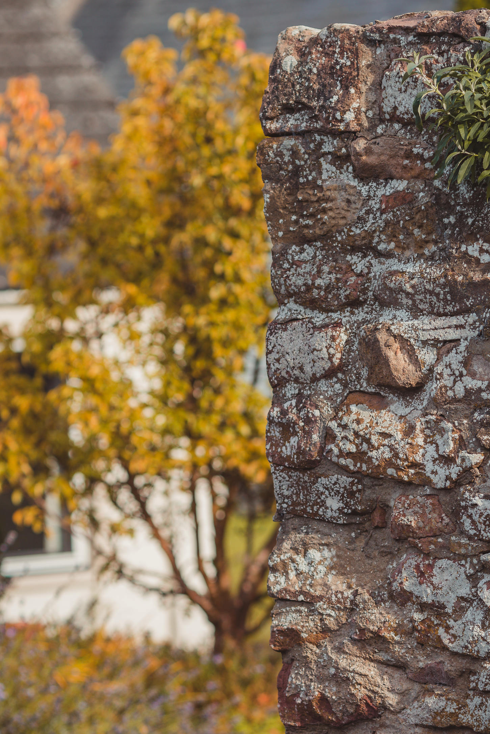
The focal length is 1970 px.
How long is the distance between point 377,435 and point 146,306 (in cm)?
533

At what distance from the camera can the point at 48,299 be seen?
1034 cm

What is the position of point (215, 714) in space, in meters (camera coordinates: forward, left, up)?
(10.47, 0.16, -1.86)

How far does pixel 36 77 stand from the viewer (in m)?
14.5

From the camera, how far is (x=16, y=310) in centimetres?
1321

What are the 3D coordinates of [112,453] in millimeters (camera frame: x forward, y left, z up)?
(9963, 672, -438)

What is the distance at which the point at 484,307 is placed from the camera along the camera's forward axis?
4.52 m

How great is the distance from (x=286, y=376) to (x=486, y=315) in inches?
23.5

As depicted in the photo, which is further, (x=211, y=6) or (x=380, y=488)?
(x=211, y=6)

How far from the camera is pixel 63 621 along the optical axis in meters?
12.3

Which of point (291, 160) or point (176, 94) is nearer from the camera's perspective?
point (291, 160)

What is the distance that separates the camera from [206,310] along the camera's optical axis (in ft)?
31.6

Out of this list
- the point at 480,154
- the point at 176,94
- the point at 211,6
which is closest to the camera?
the point at 480,154

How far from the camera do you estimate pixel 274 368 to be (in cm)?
491

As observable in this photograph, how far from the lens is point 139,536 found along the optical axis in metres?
13.5

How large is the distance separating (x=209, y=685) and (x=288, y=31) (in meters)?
5.51

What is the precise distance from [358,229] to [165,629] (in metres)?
9.45

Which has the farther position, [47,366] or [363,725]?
[47,366]

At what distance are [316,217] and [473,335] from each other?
529mm

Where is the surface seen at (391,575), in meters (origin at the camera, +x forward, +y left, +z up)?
(4.62, -0.34, -0.49)

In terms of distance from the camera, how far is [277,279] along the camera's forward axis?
4928 mm

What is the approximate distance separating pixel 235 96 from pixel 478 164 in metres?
5.92

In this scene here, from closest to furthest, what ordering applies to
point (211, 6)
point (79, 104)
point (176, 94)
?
point (176, 94), point (79, 104), point (211, 6)
